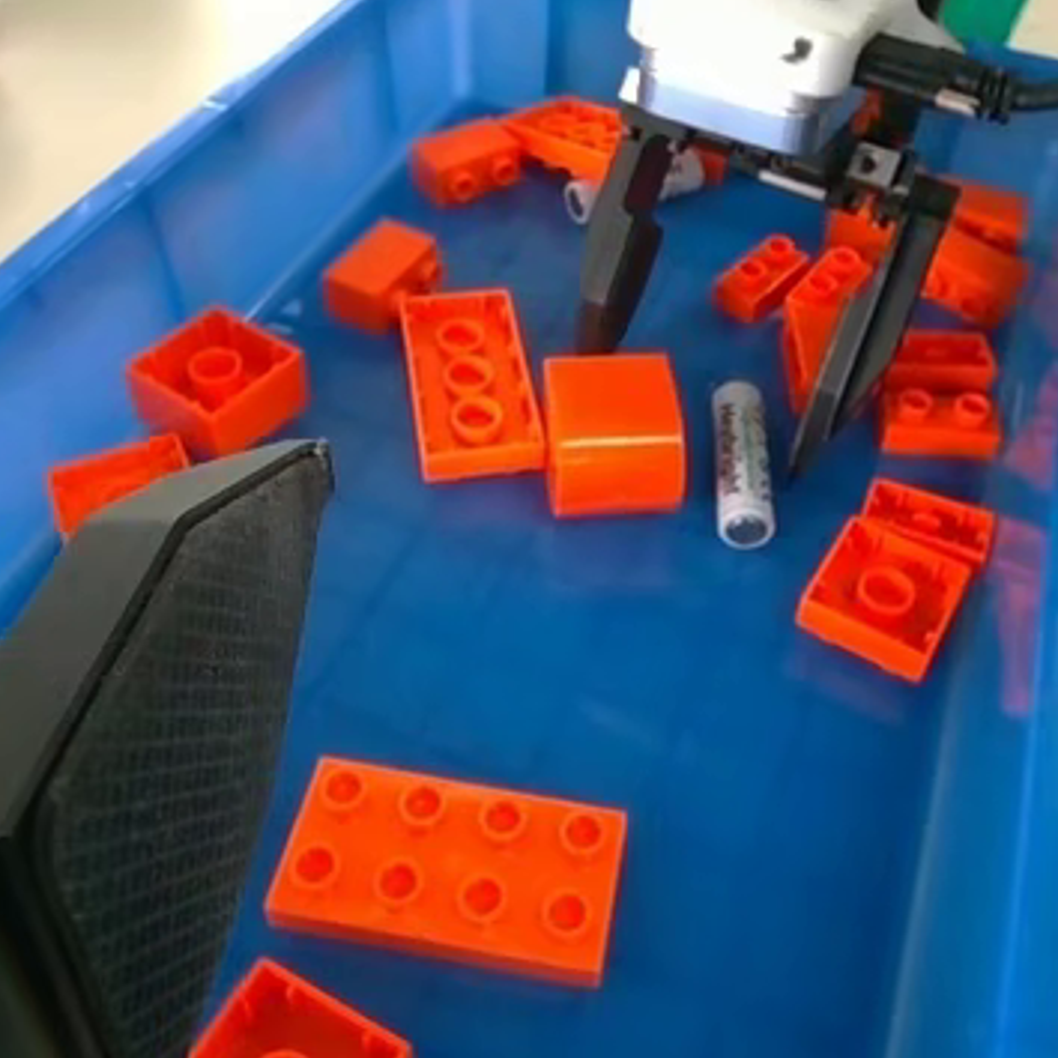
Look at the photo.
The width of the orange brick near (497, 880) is 29 millimetres.
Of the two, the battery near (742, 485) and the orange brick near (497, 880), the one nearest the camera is the orange brick.
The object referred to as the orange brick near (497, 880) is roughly 57 millimetres long.
